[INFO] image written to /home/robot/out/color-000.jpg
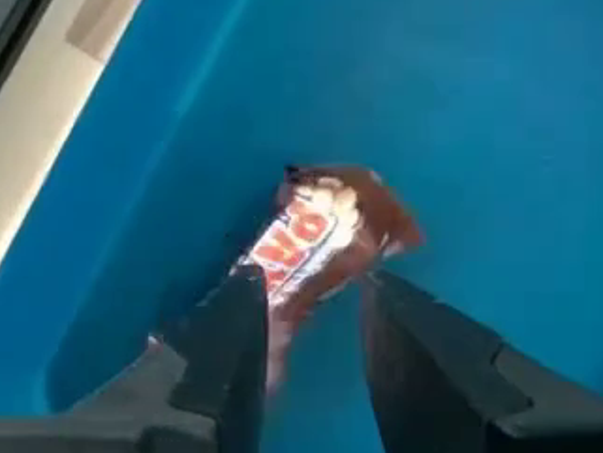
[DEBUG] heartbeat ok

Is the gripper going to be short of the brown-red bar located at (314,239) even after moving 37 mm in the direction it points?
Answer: Yes
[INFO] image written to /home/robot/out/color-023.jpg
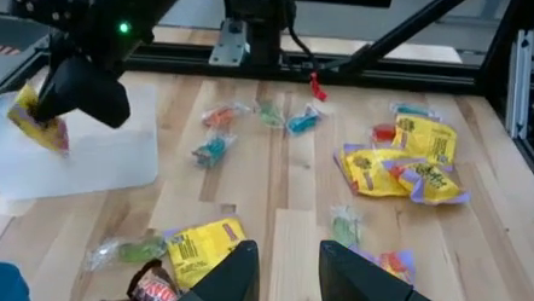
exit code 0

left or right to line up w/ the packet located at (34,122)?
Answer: left
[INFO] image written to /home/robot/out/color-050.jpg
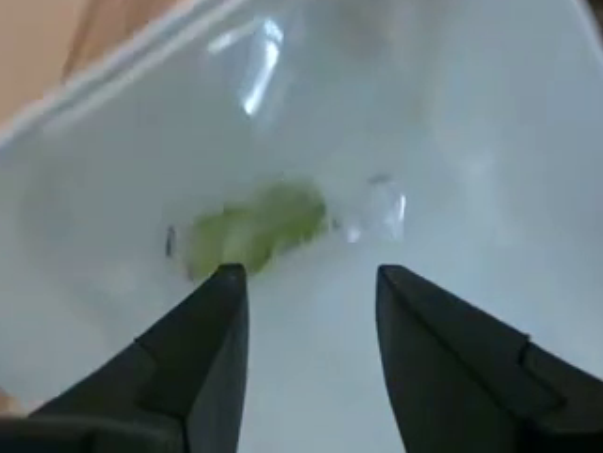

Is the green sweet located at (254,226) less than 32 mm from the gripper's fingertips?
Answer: No
